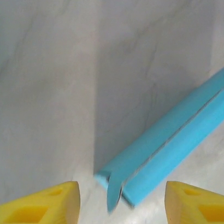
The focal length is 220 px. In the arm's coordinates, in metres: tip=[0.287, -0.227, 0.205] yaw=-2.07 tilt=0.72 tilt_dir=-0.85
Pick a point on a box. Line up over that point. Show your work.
Box: at (195, 121)
Going straight down, the gripper lands at: (80, 170)
Offset right in the picture ≈ 0.079 m
Offset up in the picture ≈ 0.043 m
Picture right, in the arm's axes = (cos(yaw), sin(yaw)) = (cos(-2.07), sin(-2.07)) = (-0.479, -0.878)
Picture up, in the arm's axes = (-sin(yaw), cos(yaw)) = (0.878, -0.479)
Move = offset right * picture right + offset up * picture up = 0.079 * (-0.479, -0.878) + 0.043 * (0.878, -0.479) = (0.000, -0.090) m
New position = tip + move = (0.287, -0.227) + (0.000, -0.090) = (0.287, -0.317) m
Length of the move = sqrt(0.000^2 + (-0.090)^2) = 0.090 m
Lined up already (within 0.02 m)? 0.090 >= 0.02, so no
